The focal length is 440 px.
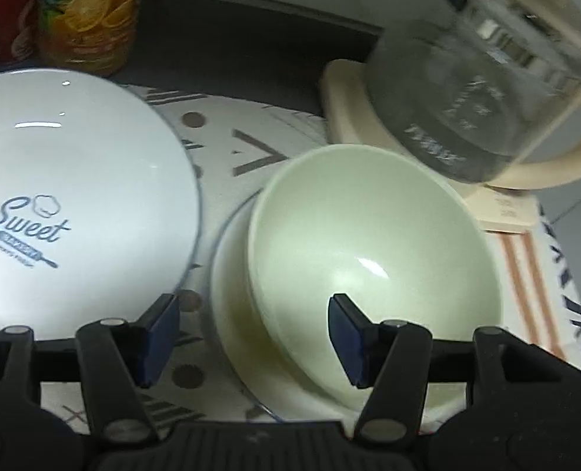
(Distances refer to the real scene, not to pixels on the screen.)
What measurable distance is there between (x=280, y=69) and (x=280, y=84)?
0.017 m

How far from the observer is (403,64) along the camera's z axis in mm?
280

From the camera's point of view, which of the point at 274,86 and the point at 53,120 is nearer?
the point at 53,120

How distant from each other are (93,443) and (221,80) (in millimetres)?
325

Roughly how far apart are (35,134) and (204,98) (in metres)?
0.133

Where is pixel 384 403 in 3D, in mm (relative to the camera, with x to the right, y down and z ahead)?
(17, 30, 73)

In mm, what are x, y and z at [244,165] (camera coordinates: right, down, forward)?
(-33, -50, 313)

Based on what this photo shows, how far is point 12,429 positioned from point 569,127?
0.775 m

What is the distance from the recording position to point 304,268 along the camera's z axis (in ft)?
0.776

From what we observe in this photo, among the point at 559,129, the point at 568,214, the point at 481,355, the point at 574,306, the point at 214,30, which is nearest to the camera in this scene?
the point at 481,355

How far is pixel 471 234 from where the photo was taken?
0.729ft

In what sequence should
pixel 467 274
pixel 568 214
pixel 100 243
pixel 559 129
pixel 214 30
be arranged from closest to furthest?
pixel 467 274 → pixel 100 243 → pixel 214 30 → pixel 559 129 → pixel 568 214

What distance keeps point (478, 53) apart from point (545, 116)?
7.8 cm

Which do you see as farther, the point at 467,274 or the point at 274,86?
the point at 274,86

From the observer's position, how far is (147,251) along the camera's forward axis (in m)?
0.240

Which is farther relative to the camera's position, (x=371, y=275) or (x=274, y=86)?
(x=274, y=86)

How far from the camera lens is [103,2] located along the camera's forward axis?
24.3 centimetres

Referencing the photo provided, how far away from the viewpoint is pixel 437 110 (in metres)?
0.271

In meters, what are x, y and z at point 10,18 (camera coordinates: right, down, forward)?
(-0.206, -0.159, 0.249)

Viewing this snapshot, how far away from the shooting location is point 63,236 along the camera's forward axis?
0.239 metres

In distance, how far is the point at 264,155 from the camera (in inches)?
12.68

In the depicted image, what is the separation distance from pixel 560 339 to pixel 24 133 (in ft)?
1.560

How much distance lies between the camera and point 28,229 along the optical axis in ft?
0.760
